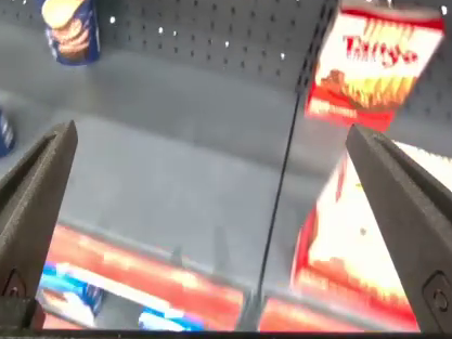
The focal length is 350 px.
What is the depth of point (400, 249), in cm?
9.3
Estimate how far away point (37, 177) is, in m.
0.093
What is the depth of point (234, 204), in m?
0.368
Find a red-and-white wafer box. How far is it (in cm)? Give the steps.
Location: (374, 59)
Endpoints: (321, 49), (419, 74)
Apparent size = √((419 − 321)² + (74 − 49)²) = 101 px
Physical size ≈ 11.7 cm
Depth = focal length × physical size ÷ apparent size = 350 × 11.7 ÷ 101 = 40.5 cm
